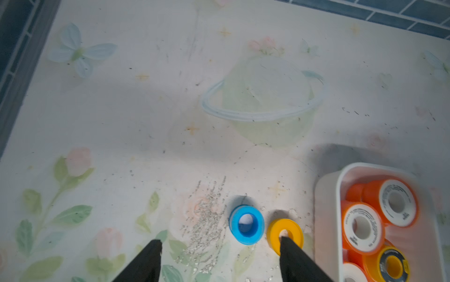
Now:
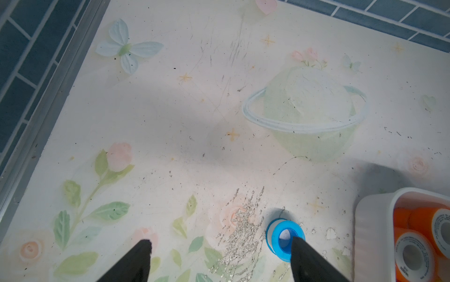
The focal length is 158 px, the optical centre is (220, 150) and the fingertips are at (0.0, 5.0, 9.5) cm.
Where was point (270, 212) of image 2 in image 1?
[232, 199]
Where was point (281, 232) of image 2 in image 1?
[240, 217]
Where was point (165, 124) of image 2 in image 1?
[124, 125]
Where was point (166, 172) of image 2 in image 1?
[128, 172]
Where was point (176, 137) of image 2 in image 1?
[135, 136]
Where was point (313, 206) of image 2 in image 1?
[275, 190]
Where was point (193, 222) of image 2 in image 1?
[156, 217]
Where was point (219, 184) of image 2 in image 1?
[181, 178]
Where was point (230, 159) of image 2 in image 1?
[191, 153]
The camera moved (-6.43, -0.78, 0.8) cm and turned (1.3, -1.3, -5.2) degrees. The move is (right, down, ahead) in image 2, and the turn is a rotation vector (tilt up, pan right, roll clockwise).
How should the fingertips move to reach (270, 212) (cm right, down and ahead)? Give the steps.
Match in image 1: (232, 199)
Lens distortion: small
Corrected for the turn = (232, 199) rotated by (-1.3, 1.3, 5.2) degrees = (231, 204)
Parallax in x = 231 - 270 = -39 px
Pixels from centre = 231 - 220 = 11 px
Depth = (focal length * move right - pixels from centre * move ahead) / parallax = (158 * (-6.43) - 11 * 0.8) / (-39) = (-1015.94 - 8.8) / (-39) = -1024.74 / (-39) = 26.3 cm
Right of the camera ~ 8.5 cm
Down from the camera ~ 9.6 cm
From the fingertips = (right, down, depth) - fingertips = (8.5, 9.6, 26.3) - (0.0, 5.0, 9.5) = (8.5, 4.6, 16.8) cm
Between the fingers? no
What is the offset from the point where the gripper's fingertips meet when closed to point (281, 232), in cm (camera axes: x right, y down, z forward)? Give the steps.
Match in image 1: (240, 217)
Lens distortion: small
Corrected for the turn = (240, 217) rotated by (-1.3, 1.3, 5.2) degrees = (237, 223)
Parallax in x = 237 - 281 = -44 px
Pixels from centre = 237 - 220 = 17 px
Depth = (focal length * move right - pixels from centre * move ahead) / parallax = (158 * (-6.43) - 17 * 0.8) / (-44) = (-1015.94 - 13.6) / (-44) = -1029.54 / (-44) = 23.4 cm
Right of the camera ~ 9.1 cm
Down from the camera ~ 11.2 cm
From the fingertips = (right, down, depth) - fingertips = (9.1, 11.2, 23.4) - (0.0, 5.0, 9.5) = (9.1, 6.2, 13.9) cm
Between the fingers? no
